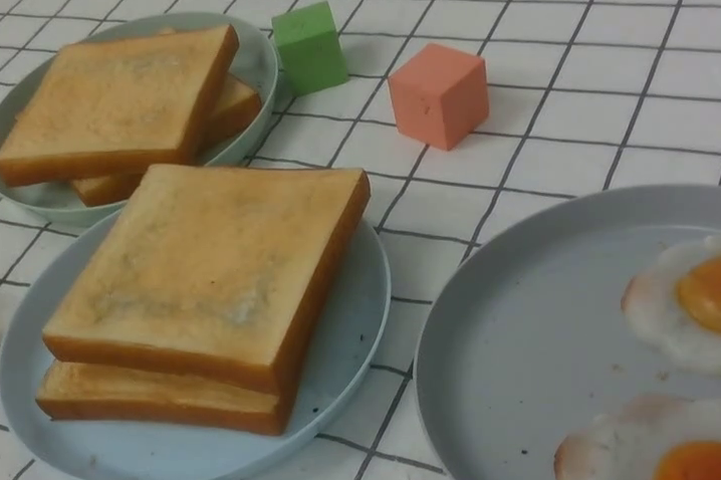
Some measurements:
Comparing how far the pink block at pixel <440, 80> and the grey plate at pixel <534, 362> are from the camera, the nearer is the grey plate.
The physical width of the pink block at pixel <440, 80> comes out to 54 mm.
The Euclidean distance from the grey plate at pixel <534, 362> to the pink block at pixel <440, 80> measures 165 mm.
